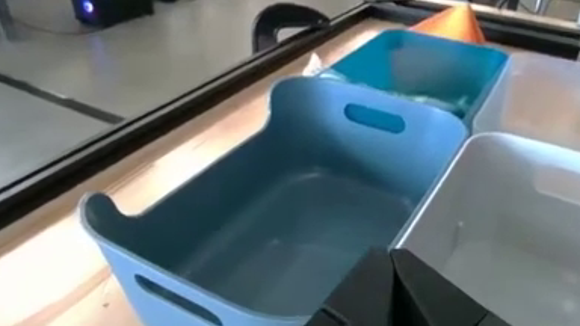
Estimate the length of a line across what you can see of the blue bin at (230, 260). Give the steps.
Real size: about 21.7 cm
Opposite edges: (133, 304), (449, 115)
Size in pixels = sqrt((449 - 133)^2 + (304 - 115)^2) = 368 px
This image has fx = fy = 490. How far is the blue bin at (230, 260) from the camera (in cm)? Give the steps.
Depth = focal length * real size / size in pixels = 490 * 21.7 / 368 = 28.9 cm
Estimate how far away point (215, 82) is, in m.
0.496
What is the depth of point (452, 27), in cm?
53.5
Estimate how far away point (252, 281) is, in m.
0.298
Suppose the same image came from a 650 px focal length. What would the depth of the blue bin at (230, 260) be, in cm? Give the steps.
Depth = focal length * real size / size in pixels = 650 * 21.7 / 368 = 38.3 cm
